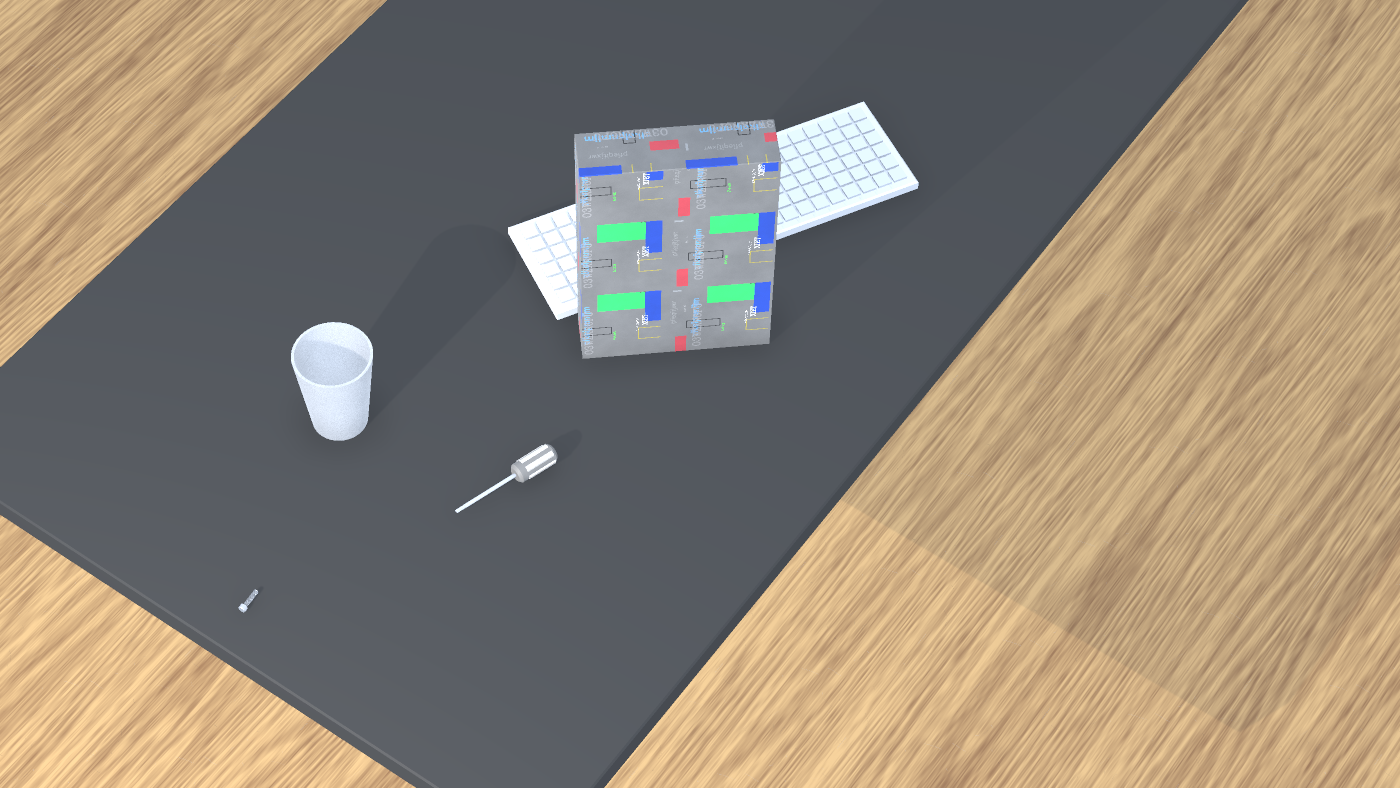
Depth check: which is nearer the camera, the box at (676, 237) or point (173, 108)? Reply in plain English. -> Comparing the box at (676, 237) with point (173, 108), the nearer to the camera is the box at (676, 237).
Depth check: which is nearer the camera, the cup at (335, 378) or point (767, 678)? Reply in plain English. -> Comparing the cup at (335, 378) with point (767, 678), the nearer to the camera is the cup at (335, 378).
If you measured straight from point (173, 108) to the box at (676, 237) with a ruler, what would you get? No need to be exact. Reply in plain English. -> A straight line from point (173, 108) to the box at (676, 237) would be 149 cm long.
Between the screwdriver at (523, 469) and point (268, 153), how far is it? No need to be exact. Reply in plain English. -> The Euclidean distance from point (268, 153) to the screwdriver at (523, 469) measures 52 cm.
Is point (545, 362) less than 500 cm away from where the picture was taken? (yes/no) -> Yes
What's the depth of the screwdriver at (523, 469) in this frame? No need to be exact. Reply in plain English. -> Judging by eye, the screwdriver at (523, 469) is 306 cm from the camera.
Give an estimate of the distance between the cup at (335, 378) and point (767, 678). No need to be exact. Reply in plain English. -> Straight-line distance, the cup at (335, 378) to point (767, 678): 88 cm.
